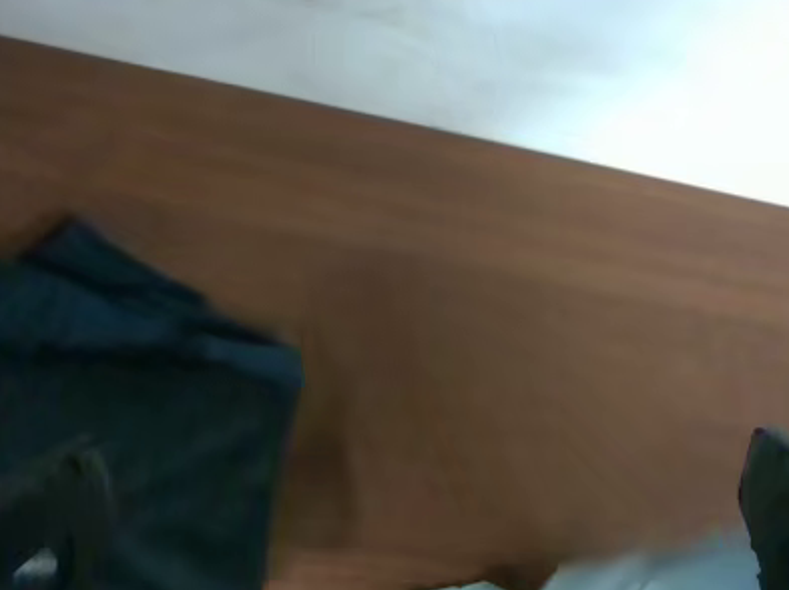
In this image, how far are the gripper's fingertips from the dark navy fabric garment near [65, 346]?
Around 0.405 metres
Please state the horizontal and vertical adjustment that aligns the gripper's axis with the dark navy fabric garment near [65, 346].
Left by 0.239 metres, down by 0.177 metres
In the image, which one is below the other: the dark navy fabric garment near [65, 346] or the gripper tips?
The gripper tips
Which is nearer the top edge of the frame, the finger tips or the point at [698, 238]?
The point at [698, 238]
